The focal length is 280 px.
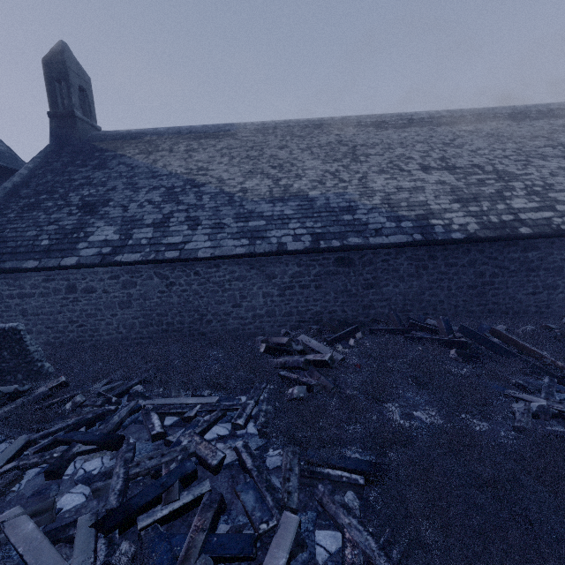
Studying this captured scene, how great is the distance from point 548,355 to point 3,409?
36.0 feet

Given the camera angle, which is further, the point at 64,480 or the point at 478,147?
the point at 478,147

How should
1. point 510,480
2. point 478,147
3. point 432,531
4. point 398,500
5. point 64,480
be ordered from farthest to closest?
point 478,147
point 64,480
point 510,480
point 398,500
point 432,531

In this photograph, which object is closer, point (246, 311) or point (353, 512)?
point (353, 512)

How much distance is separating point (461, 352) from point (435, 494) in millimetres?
4082

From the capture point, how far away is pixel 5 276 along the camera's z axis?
8586mm

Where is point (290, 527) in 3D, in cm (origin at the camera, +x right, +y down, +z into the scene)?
(8, 249, 287)

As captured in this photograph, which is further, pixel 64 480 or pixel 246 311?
pixel 246 311

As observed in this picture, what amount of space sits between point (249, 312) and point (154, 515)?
5893 millimetres

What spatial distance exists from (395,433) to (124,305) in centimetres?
811

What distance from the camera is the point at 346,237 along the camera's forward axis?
8.57 metres

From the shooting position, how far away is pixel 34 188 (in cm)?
1101

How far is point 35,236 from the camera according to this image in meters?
9.23

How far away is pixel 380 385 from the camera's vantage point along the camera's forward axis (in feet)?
17.7

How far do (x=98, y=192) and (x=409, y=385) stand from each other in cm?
1197

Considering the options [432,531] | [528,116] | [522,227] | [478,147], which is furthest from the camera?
[528,116]

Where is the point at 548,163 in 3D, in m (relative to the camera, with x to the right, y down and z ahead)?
(10.22, -4.56, 10.84)

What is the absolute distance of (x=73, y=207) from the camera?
1014 centimetres

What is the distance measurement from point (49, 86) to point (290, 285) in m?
15.0

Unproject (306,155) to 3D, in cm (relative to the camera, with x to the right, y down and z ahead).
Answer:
(102, -530, 1182)

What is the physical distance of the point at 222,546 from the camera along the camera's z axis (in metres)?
2.78

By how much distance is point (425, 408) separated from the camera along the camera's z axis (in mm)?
4879

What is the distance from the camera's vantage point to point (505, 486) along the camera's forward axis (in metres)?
3.02
